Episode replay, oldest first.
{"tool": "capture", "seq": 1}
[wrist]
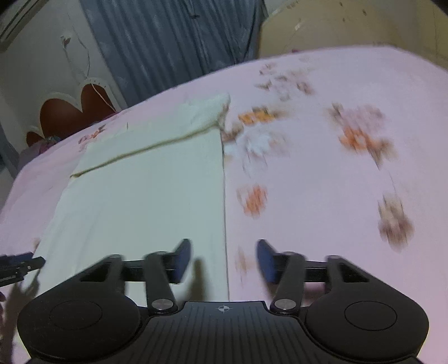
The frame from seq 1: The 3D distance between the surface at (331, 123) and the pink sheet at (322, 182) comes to thirteen centimetres.
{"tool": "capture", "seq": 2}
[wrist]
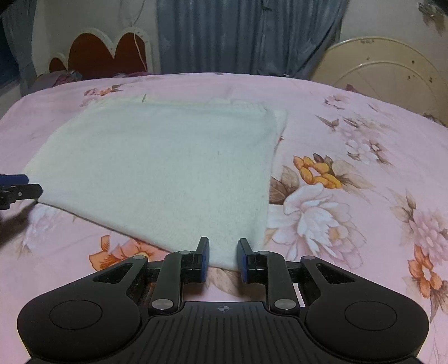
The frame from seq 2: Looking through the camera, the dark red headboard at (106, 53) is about one hundred thirty-five centimetres away.
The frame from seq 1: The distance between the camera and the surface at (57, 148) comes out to sixty-eight centimetres.
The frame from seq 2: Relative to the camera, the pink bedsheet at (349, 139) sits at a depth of thirty centimetres.
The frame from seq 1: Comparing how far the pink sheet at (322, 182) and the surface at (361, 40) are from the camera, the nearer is the pink sheet at (322, 182).
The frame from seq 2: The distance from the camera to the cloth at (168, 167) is twenty centimetres.
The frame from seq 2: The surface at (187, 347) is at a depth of four centimetres.
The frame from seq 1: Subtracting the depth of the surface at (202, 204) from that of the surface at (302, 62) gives twenty-eight centimetres.
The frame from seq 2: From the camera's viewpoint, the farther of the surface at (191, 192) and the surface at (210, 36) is the surface at (210, 36).
